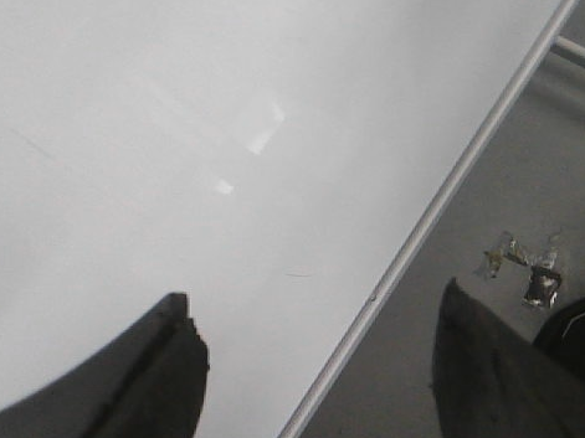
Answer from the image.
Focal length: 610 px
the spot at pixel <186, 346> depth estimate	10.8 centimeters
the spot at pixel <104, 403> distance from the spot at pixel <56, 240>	20.8 centimeters
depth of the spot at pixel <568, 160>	114.0 centimeters
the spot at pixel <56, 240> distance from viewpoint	27.2 centimeters
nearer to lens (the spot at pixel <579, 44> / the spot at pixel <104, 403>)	the spot at pixel <104, 403>
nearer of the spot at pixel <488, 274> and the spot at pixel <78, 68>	the spot at pixel <78, 68>
